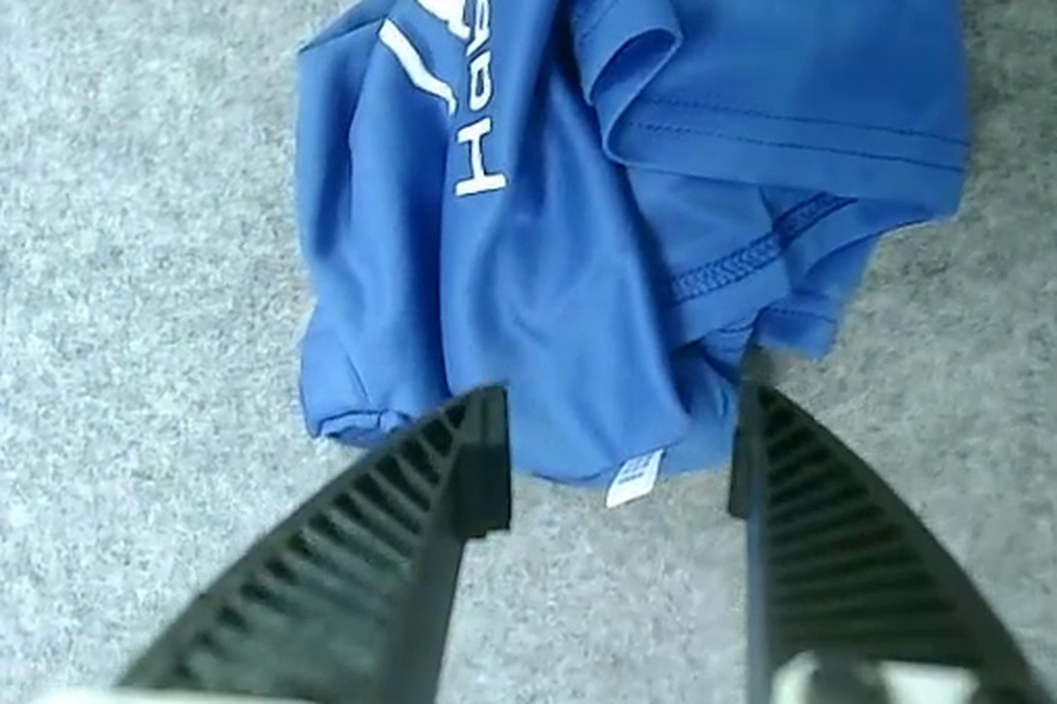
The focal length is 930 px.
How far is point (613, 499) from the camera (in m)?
0.255
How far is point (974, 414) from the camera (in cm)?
25.8
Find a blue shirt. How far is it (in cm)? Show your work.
Position in the image: (626, 173)
Opposite edges: (295, 170), (964, 170)
Apparent size = 964 − 295 = 669 px
Real size ≈ 17.8 cm
Depth = focal length × real size / apparent size = 930 × 17.8 / 669 = 24.7 cm
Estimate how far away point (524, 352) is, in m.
0.248
